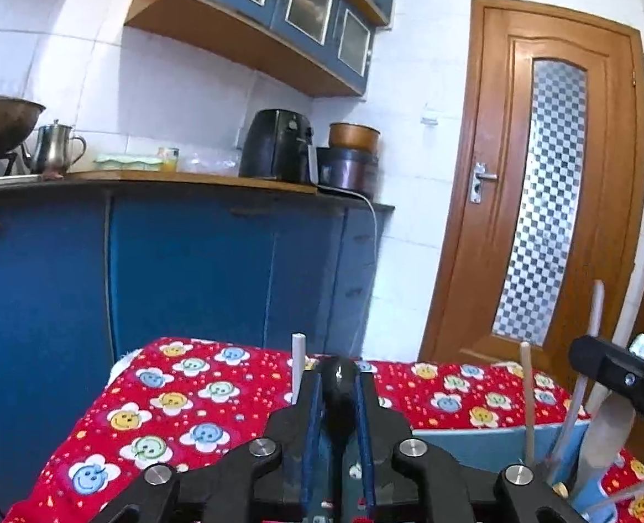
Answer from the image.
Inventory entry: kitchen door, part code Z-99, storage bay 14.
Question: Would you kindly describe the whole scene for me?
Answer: This is a kitchen with white tiled walls, blue cabinets and a counter holding cookware and a black appliance. In front is a red cloth printed with smiling flowers, with a black gripper and some utensils near the camera. A brown door with a checkered panel stands on the right.

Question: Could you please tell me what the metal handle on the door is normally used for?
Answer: It is normally used to open and close the door.

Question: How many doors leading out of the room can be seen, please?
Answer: There is one such door in view.

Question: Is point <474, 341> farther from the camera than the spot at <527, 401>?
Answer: yep

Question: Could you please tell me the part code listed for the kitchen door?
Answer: Z-99

